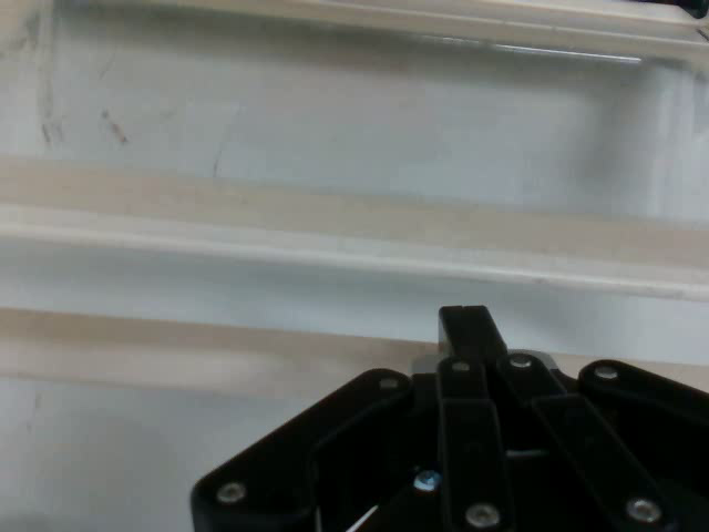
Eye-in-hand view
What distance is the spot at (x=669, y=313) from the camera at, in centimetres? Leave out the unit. 37.1
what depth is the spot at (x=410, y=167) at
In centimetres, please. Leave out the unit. 39.4
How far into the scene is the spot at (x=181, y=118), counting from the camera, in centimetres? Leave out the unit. 40.1
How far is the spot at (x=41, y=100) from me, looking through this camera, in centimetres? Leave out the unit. 40.2
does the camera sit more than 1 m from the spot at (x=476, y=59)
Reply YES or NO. NO.
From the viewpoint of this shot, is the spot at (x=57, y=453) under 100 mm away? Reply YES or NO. NO.
